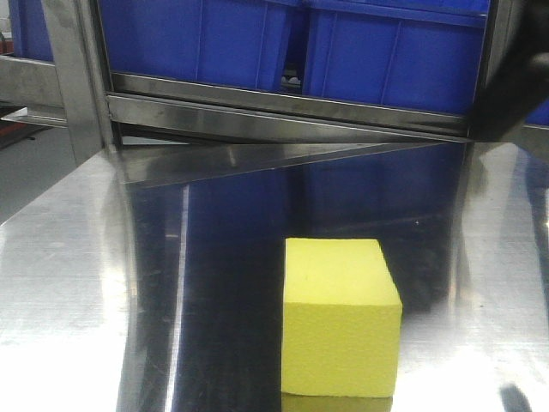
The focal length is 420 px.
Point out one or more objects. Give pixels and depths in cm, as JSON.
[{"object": "blue bin", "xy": [32, 36], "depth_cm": 70.8}]
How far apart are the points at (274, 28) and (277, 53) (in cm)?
3.9
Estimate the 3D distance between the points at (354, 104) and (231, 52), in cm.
22.1
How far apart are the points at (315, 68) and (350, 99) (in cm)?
7.9
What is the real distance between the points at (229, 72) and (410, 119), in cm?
30.9
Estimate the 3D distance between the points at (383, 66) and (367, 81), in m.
0.04
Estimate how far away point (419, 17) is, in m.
0.66
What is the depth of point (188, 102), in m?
0.68
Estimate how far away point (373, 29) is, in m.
0.67
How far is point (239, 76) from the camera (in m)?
0.70
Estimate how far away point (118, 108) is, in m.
0.65
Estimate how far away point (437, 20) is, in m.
0.65
